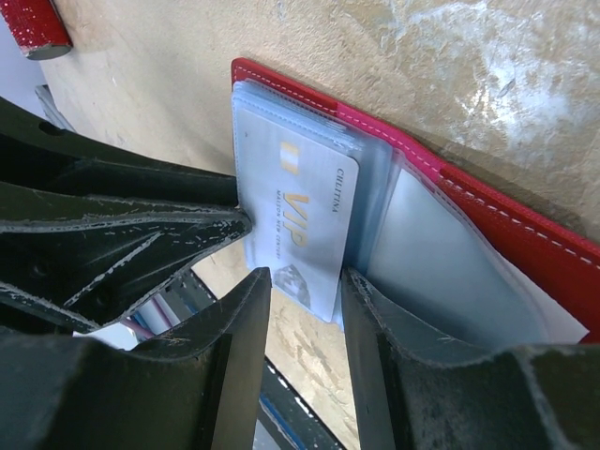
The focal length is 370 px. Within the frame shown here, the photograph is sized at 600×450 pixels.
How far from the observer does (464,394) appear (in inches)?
1.65

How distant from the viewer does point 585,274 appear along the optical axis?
8.4 cm

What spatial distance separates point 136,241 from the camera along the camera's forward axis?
145mm

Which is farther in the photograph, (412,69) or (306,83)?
(306,83)

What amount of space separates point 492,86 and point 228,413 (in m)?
0.094

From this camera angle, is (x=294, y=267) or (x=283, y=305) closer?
(x=294, y=267)

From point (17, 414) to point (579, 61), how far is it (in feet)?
0.328

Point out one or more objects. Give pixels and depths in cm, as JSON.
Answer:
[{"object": "silvery-grey credit card marked VIP", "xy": [300, 211], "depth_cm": 13.9}]

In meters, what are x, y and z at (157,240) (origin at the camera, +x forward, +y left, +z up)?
(0.149, 0.061, -0.004)

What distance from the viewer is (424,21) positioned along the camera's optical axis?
0.090m

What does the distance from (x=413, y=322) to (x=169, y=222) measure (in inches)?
3.94

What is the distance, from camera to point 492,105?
3.41 inches

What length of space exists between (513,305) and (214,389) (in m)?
0.079

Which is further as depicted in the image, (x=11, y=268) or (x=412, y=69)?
(x=11, y=268)

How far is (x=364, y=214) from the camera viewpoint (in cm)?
12.2

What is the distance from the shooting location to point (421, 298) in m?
0.121

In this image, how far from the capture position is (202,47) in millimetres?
170

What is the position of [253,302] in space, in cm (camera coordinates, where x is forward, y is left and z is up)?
(10.7, 1.6, -2.1)
